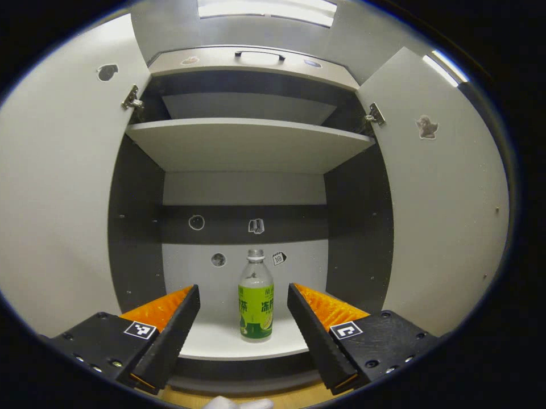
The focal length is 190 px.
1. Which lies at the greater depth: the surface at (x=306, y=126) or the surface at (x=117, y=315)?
the surface at (x=306, y=126)
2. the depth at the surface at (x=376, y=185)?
33.7 centimeters
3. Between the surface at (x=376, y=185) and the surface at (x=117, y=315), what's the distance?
52.2 centimeters
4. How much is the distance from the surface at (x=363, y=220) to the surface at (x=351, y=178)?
12.3 centimeters
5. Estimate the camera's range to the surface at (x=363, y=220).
38.1 centimeters
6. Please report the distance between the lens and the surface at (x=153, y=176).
36.2 centimeters
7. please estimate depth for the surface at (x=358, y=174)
39.6 centimeters
